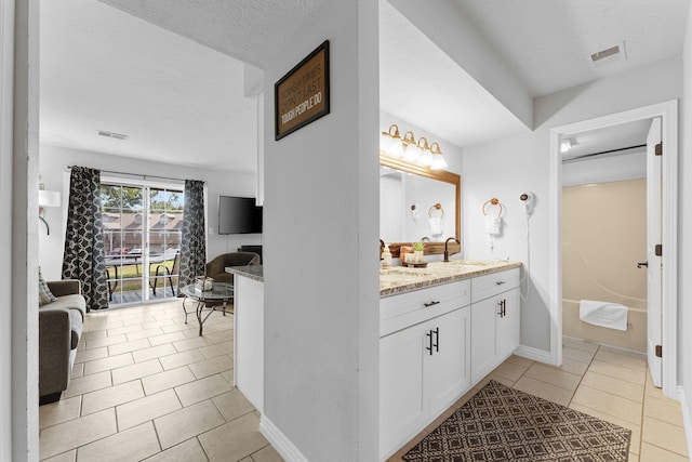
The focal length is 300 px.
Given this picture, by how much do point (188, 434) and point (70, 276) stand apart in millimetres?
3888

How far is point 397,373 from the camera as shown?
4.80 feet

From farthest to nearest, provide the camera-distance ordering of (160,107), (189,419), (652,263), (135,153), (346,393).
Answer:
(135,153) > (160,107) > (652,263) > (189,419) > (346,393)

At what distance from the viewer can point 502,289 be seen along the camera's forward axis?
2.45m

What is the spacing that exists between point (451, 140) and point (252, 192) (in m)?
4.46

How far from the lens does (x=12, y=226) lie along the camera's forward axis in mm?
732

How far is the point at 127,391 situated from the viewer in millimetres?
2213

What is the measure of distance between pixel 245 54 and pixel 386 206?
1468 millimetres

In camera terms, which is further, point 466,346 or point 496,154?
point 496,154

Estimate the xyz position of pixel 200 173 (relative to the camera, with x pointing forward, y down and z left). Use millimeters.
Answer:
(5613, -1075, 2728)

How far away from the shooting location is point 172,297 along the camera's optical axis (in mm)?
5352

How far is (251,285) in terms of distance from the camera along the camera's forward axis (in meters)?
1.99

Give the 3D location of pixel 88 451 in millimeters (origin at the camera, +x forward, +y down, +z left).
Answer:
(1598, 1178, 1377)

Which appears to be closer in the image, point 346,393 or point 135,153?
point 346,393

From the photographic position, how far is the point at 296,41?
1.45 m

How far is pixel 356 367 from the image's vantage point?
1.15m

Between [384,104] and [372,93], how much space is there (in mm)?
1148

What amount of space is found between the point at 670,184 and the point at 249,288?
297 cm

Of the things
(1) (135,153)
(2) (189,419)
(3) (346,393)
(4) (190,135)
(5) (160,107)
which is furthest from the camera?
(1) (135,153)

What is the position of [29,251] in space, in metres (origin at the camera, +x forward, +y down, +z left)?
(0.77, 0.05, 0.82)

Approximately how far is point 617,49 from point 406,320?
2330 millimetres

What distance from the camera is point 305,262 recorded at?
1404mm

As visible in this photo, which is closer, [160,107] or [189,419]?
[189,419]
